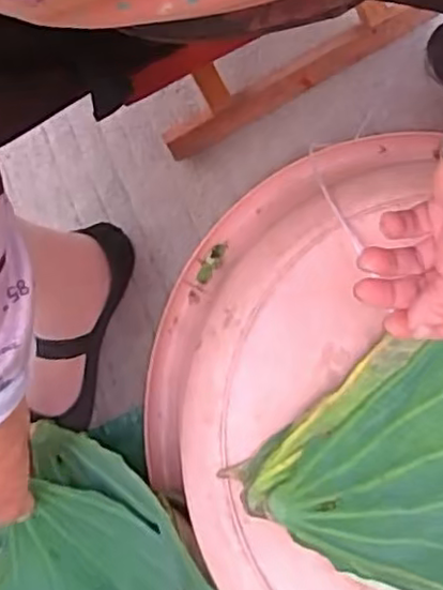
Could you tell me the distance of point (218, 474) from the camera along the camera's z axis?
470 mm

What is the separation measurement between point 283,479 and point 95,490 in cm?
20.6

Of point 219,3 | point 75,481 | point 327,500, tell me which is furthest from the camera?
point 75,481

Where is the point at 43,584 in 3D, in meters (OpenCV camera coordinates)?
(-0.131, 0.212, 0.599)

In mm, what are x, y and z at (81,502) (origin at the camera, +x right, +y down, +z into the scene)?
(-105, 155, 596)

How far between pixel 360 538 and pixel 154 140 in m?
0.41

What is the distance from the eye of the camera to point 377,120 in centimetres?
64.1

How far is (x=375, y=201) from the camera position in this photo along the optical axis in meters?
0.47

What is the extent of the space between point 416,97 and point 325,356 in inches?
12.37

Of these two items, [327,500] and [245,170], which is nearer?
[327,500]

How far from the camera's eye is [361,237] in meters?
0.46

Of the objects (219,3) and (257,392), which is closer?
(219,3)

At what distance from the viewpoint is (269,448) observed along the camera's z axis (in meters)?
0.46

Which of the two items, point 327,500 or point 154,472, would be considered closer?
point 327,500

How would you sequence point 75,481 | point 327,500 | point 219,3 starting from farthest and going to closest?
point 75,481
point 327,500
point 219,3

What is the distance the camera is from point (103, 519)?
1.962 feet

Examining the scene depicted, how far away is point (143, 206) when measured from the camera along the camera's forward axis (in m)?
0.67

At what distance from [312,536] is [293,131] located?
375 millimetres

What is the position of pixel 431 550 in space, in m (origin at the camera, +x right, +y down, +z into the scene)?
(0.130, 0.151, 0.438)

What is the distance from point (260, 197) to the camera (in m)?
0.64

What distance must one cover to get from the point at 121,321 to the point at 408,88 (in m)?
0.36

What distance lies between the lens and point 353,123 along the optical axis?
64.5 cm

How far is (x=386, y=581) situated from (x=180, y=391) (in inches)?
9.98
